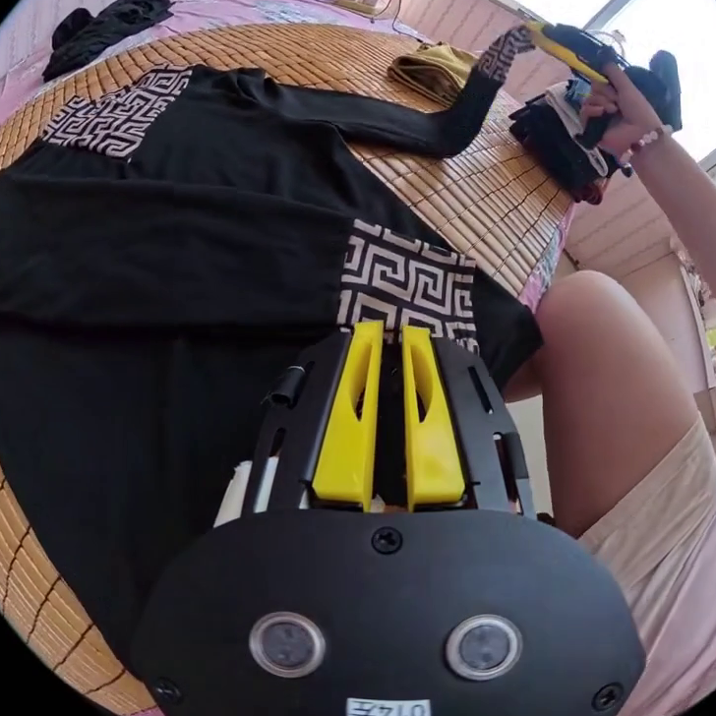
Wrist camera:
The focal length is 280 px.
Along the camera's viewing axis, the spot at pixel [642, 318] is 8.5 inches out.
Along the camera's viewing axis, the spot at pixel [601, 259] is 46.2 inches out.
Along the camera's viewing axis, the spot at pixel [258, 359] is 6.9 inches out.
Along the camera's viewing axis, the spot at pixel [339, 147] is 9.3 inches out.
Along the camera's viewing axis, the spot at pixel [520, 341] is 9.1 inches out.
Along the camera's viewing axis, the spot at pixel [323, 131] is 9.1 inches out.
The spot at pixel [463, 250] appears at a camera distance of 10.6 inches.
